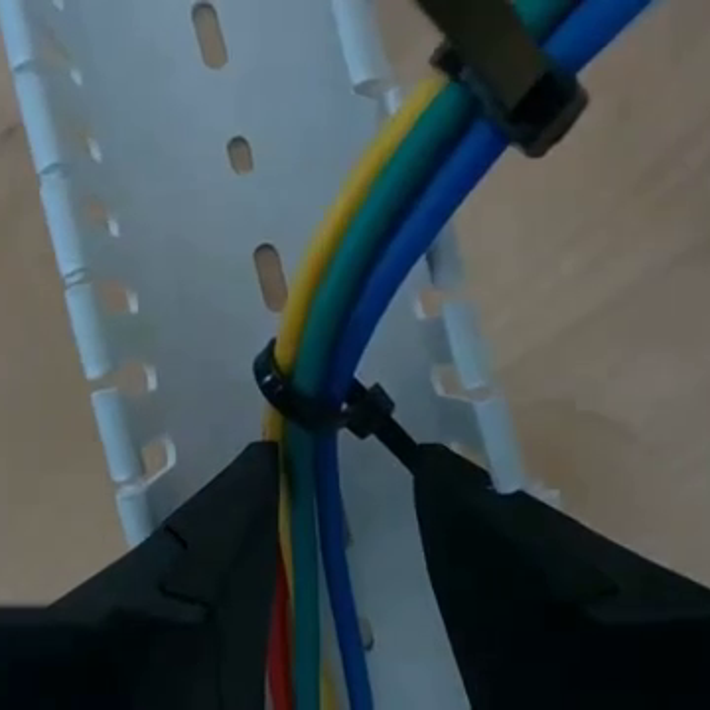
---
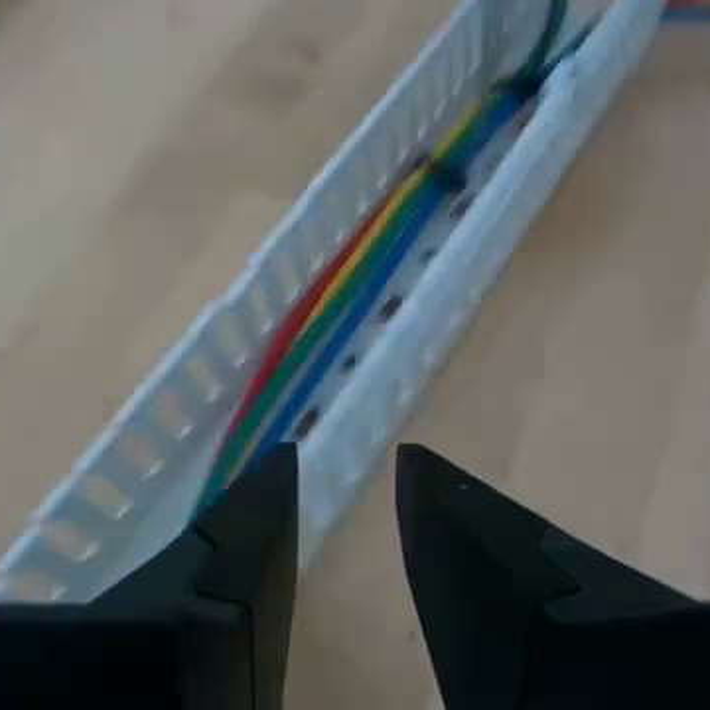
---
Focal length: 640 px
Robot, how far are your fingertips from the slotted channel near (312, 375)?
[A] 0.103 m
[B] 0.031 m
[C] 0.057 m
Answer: [A]
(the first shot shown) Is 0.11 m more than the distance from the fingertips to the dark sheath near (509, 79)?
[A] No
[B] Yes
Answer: [B]
